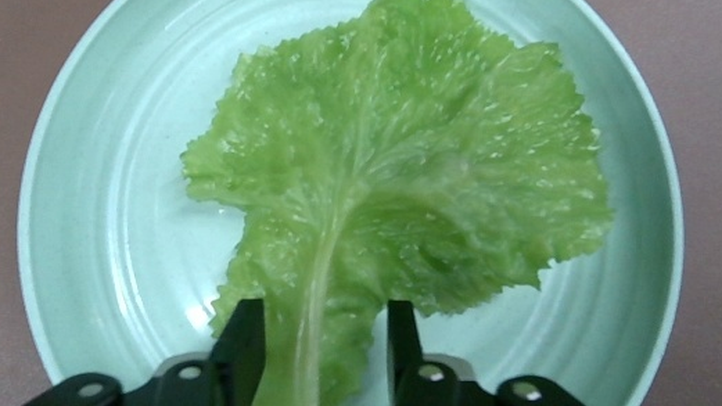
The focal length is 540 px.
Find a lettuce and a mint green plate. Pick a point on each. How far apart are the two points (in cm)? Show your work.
Lettuce: at (403, 154), depth ≈ 16.4 cm
Mint green plate: at (124, 259), depth ≈ 16.3 cm
Gap across the image ≈ 9.1 cm
Depth gap = 16.4 - 16.3 = 0.1 cm
Total distance = √(gap across the image² + depth gap²) = √(9.1² + 0.1²) = 9.1 cm
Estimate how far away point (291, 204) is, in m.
0.16
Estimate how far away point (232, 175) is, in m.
0.17
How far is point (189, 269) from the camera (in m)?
0.17
